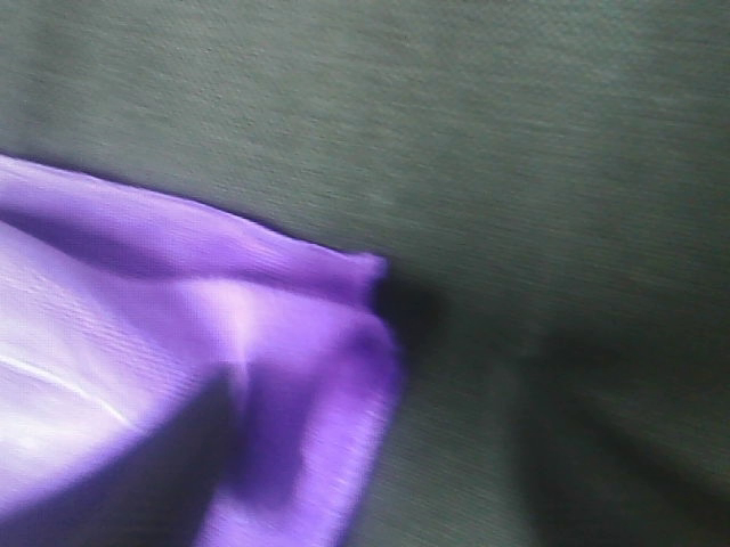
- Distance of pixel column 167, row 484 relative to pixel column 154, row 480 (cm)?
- 0.2 cm
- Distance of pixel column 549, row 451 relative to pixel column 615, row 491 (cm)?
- 1.8 cm
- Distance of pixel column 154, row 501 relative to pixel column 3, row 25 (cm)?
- 14.4 cm
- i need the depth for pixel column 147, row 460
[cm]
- 8.0 cm
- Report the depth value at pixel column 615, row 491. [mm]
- 71 mm
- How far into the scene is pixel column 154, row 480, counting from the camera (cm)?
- 7.5 cm
